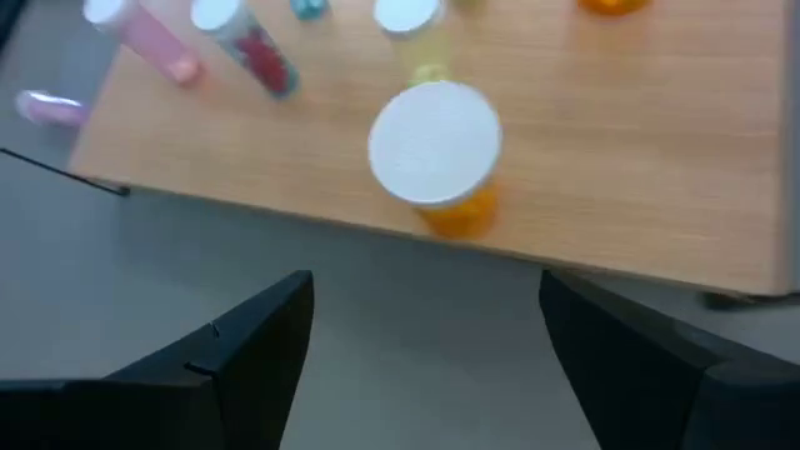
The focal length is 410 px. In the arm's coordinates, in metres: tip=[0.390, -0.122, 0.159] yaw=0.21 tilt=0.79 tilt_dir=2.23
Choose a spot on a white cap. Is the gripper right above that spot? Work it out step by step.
White cap: pixel (435, 148)
Where the gripper would land: (510, 328)
Error right in the image ≈ -0.001 m
Error up in the image ≈ 0.048 m
Image right, in the arm's axes = (cos(yaw), sin(yaw)) = (cos(0.21), sin(0.21)) = (0.978, 0.208)
Image up, in the arm's axes = (-sin(yaw), cos(yaw)) = (-0.208, 0.978)
Move = error right * image right + error up * image up = -0.001 * (0.978, 0.208) + 0.048 * (-0.208, 0.978) = (-0.011, 0.047) m
New position = tip + move = (0.390, -0.122) + (-0.011, 0.047) = (0.379, -0.075) m
Distance to move = sqrt((-0.011)^2 + 0.047^2) = 0.048 m
Lined up (within 0.02 m)? 0.048 >= 0.02, so no
